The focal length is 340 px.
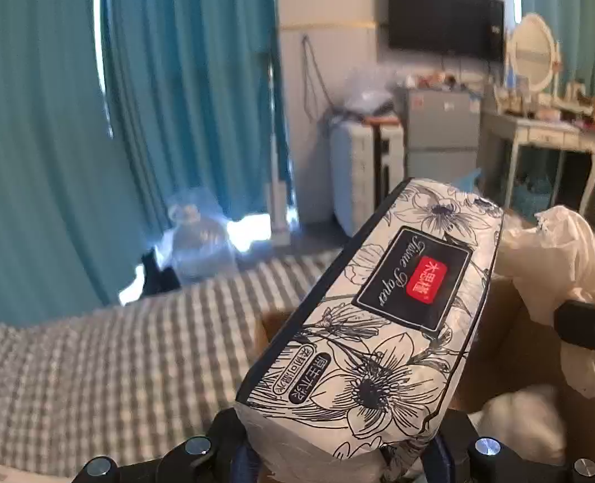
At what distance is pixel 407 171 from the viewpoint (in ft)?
5.046

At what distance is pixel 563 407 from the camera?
0.547 ft

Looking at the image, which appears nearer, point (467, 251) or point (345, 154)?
point (467, 251)

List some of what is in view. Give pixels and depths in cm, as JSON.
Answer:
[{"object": "tissue paper pack", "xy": [388, 319], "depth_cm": 9.2}]

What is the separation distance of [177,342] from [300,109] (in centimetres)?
164.3

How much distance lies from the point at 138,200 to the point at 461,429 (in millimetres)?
2021

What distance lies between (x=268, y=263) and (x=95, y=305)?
1.161 m

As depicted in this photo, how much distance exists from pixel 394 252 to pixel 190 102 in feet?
6.130

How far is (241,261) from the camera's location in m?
1.750

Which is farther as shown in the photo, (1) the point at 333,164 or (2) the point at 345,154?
(1) the point at 333,164

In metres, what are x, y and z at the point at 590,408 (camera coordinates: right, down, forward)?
(0.190, 0.102, 0.144)

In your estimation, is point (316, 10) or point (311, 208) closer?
point (316, 10)

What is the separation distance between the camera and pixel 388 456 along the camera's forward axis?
7.4 centimetres

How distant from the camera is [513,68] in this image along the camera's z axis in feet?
5.111

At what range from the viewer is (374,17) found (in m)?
1.517

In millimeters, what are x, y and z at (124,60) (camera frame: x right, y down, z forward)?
(-939, -999, 1504)

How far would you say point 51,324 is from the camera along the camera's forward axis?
38.9 centimetres

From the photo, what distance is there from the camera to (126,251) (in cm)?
160.2
